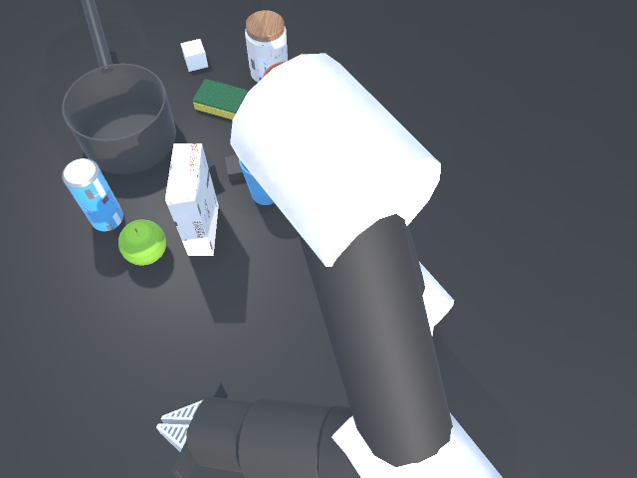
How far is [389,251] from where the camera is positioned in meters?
0.385

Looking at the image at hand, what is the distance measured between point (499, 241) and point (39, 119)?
2.777ft

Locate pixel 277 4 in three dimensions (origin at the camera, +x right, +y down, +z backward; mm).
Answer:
(-87, -493, -1227)

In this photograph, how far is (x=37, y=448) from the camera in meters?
0.791

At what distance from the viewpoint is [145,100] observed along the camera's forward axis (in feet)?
3.539

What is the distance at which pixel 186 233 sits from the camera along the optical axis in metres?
0.871

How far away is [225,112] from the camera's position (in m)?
1.058

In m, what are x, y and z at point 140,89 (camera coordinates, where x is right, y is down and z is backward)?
(-0.322, -0.271, -1.056)

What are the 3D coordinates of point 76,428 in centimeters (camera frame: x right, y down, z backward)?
(-33.4, 26.2, -80.4)

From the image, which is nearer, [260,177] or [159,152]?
[260,177]

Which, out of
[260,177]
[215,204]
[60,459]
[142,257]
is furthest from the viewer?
[215,204]

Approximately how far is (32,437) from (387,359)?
0.618 m

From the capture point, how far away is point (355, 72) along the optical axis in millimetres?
1133

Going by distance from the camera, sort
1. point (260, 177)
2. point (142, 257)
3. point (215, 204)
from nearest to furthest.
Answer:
1. point (260, 177)
2. point (142, 257)
3. point (215, 204)

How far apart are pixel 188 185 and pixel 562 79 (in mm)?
766

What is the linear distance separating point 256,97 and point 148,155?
67.3 cm

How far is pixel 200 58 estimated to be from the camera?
111.2 centimetres

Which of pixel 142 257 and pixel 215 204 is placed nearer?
pixel 142 257

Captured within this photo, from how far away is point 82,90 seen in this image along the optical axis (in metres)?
1.008

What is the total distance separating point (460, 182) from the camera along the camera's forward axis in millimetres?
1007

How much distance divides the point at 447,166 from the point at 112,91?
0.615 m

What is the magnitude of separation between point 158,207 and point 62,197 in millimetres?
167

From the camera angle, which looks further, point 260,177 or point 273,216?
point 273,216
